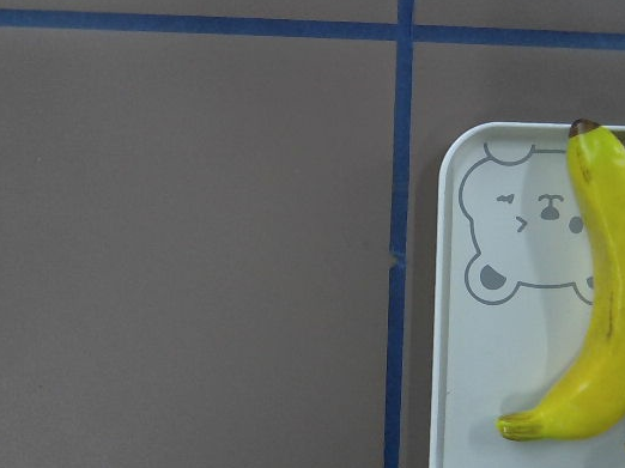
Pixel (425,117) has a depth from the camera of 330 millimeters.
Along the camera's viewing axis, pixel (601,230) is 310 millimeters out.
By my estimate, pixel (296,396) is 345 millimeters from the camera.
